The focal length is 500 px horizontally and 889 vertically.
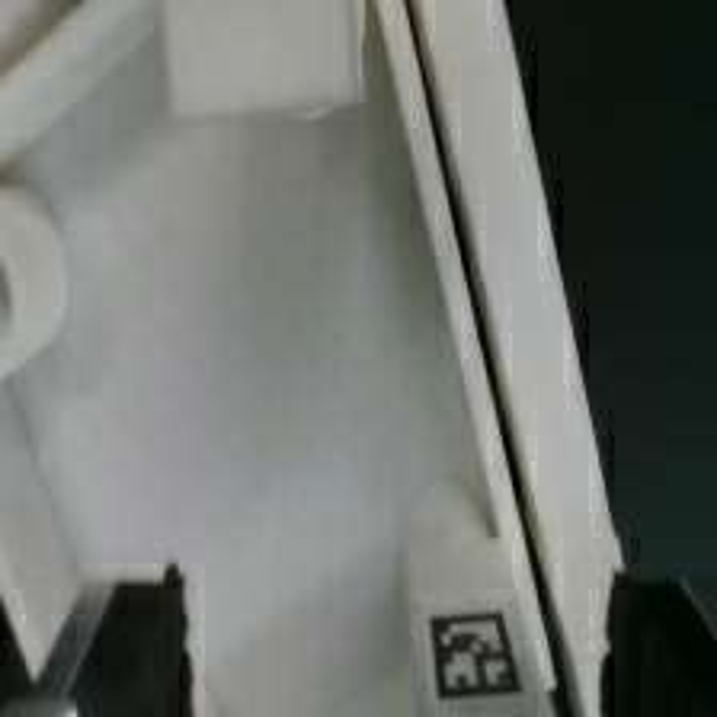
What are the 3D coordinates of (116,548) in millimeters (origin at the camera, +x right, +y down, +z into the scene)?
(-93, 41, 191)

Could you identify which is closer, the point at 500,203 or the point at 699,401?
the point at 500,203

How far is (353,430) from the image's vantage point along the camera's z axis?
0.180m

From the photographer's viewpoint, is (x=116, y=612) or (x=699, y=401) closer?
(x=116, y=612)

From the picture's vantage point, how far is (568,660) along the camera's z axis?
0.166 meters

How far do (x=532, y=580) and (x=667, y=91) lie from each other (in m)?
0.098

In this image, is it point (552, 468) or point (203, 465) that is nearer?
point (552, 468)

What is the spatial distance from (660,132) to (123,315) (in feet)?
0.600

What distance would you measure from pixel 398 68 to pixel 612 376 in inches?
3.85

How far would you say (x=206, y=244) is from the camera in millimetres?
172

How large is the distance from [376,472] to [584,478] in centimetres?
6.9

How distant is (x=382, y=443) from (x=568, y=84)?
9.0cm

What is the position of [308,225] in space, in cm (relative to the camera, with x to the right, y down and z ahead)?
(-1.8, -2.4, 17.0)

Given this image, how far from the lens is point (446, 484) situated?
179mm

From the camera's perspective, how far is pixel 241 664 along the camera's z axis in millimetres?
196

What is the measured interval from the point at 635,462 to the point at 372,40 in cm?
12.3

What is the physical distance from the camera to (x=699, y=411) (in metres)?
0.177

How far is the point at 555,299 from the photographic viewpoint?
0.146 m

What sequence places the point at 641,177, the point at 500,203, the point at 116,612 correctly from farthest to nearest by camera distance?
the point at 641,177, the point at 500,203, the point at 116,612

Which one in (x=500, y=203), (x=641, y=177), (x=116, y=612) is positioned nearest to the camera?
(x=116, y=612)

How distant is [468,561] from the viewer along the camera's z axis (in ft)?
0.496

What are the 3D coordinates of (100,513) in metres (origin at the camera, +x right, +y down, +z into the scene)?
(-0.098, 0.034, 0.189)

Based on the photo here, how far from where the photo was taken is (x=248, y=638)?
19.4cm
